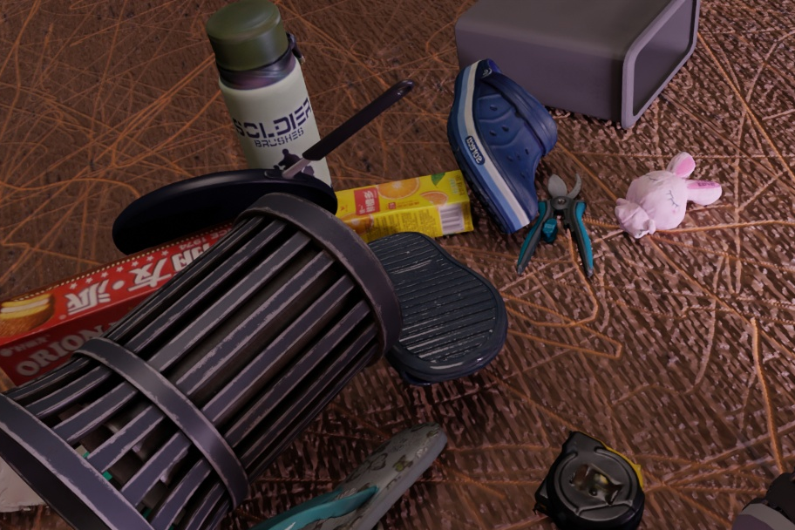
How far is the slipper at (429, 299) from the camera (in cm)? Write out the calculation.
Edge pixels: (413, 231), (439, 383)
Real size across the line of sight ≈ 13.1 cm
Size in the image = √((439 − 413)² + (383 − 231)²) = 154 px
Focal length ≈ 800 px
Distance = focal length × real size ÷ size in the image = 800 × 13.1 ÷ 154 = 68.1 cm
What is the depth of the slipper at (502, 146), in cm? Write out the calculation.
Edge pixels: (458, 74), (537, 214)
Real size across the line of sight ≈ 16.4 cm
Size in the image = √((537 − 458)² + (214 − 74)²) = 161 px
Distance = focal length × real size ÷ size in the image = 800 × 16.4 ÷ 161 = 81.5 cm
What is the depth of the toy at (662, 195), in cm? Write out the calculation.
Edge pixels: (633, 238), (716, 182)
Real size across the line of sight ≈ 9.5 cm
Size in the image = √((716 − 633)² + (238 − 182)²) = 100 px
Distance = focal length × real size ÷ size in the image = 800 × 9.5 ÷ 100 = 76.0 cm
